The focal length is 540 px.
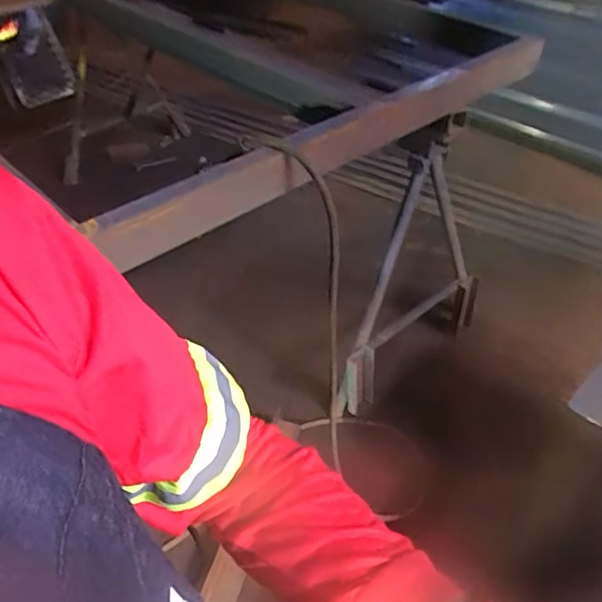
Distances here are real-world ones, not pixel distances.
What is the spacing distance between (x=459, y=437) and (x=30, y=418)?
2.001 metres

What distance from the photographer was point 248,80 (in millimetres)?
1191

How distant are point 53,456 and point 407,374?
84.77 inches

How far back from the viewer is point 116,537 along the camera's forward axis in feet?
0.725

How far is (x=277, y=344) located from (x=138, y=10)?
1404 mm

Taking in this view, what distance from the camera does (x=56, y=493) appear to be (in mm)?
197

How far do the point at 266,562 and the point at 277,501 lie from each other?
38mm

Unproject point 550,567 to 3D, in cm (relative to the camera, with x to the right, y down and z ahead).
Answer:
(80.3, 85.5, 167.3)

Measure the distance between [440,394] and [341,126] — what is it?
1386 millimetres

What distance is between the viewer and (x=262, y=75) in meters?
1.152

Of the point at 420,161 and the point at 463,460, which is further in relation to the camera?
the point at 463,460

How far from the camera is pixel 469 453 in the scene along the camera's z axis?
1.975 metres

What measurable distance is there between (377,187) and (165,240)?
1865 millimetres

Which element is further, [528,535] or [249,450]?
[528,535]

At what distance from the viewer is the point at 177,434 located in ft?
0.971

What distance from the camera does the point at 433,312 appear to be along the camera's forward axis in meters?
2.008

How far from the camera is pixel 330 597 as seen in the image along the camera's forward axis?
297 millimetres

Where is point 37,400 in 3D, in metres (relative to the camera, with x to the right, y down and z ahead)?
(-0.101, 0.038, 0.204)

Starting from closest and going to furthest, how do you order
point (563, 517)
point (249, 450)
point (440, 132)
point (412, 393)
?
point (249, 450), point (440, 132), point (563, 517), point (412, 393)

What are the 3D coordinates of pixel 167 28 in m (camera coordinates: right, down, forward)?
(-0.329, -0.669, 1.366)

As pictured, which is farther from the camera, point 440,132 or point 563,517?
point 563,517

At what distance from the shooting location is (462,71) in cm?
119.8

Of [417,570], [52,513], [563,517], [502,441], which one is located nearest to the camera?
[52,513]
